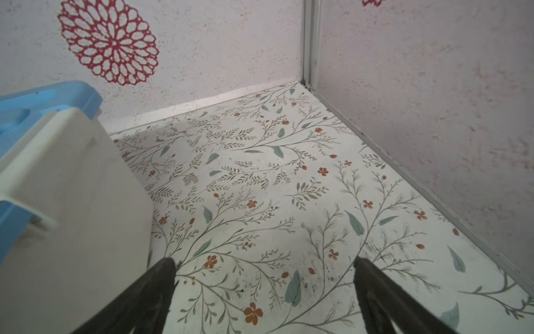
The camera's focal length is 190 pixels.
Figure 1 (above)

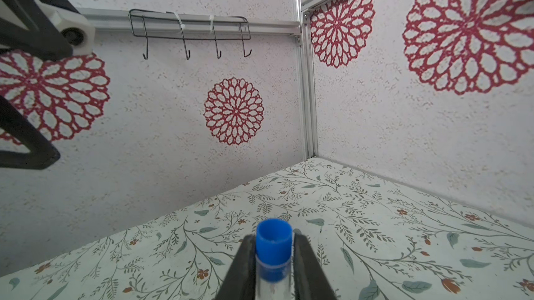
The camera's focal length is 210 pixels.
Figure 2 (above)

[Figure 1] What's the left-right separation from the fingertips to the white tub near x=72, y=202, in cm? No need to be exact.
left: 16 cm

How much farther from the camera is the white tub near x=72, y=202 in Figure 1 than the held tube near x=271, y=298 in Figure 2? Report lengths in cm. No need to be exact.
7 cm

